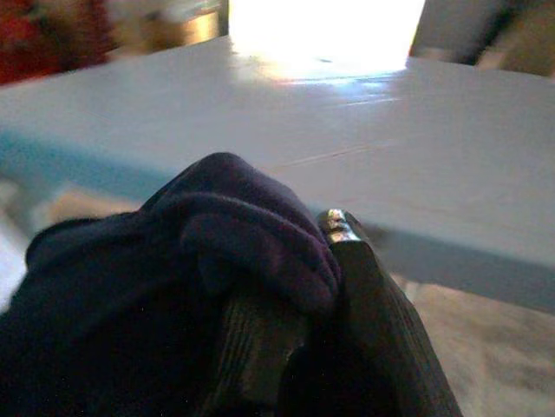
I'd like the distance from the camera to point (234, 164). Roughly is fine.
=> About 3 in.
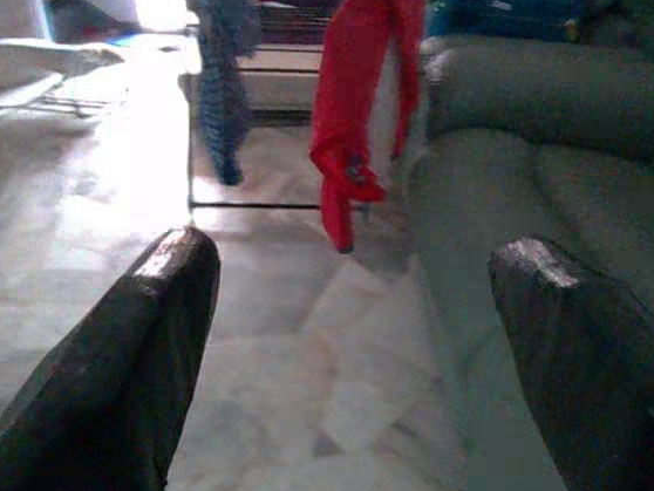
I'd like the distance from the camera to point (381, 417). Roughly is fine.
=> About 37 in.
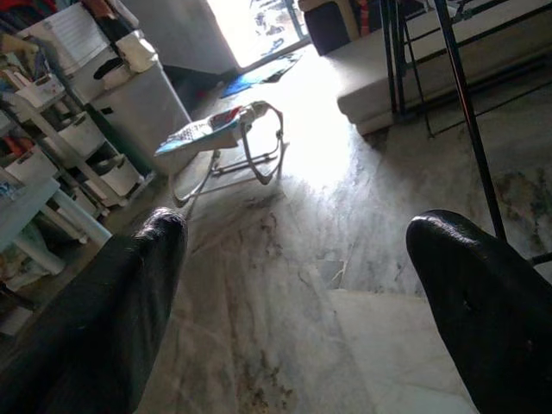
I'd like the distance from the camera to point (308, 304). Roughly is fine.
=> About 38 in.
